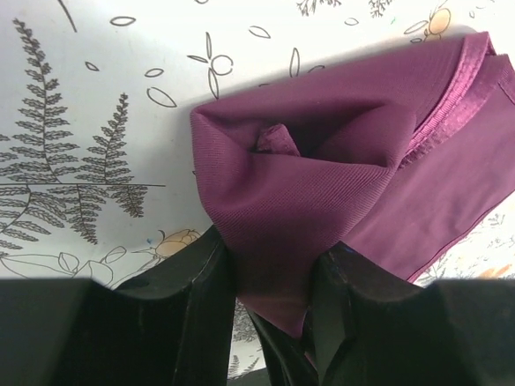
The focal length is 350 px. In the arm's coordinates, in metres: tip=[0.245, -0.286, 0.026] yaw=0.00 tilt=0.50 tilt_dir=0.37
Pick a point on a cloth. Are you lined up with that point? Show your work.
Cloth: pixel (381, 180)
Where the gripper would land: (263, 208)
Error right in the image ≈ 0.025 m
Error up in the image ≈ 0.036 m
Image right, in the arm's axes = (cos(yaw), sin(yaw)) = (cos(0.00), sin(0.00)) = (1.000, 0.000)
Image up, in the arm's axes = (-sin(yaw), cos(yaw)) = (0.000, 1.000)
Move = error right · image right + error up · image up = 0.025 · (1.000, 0.000) + 0.036 · (0.000, 1.000) = (0.025, 0.036) m
Goal = tip + move = (0.245, -0.286) + (0.025, 0.036) = (0.270, -0.250) m
Distance to move = √(0.025² + 0.036²) = 0.044 m
Lined up (within 0.02 m)? 0.044 ≥ 0.02, so no
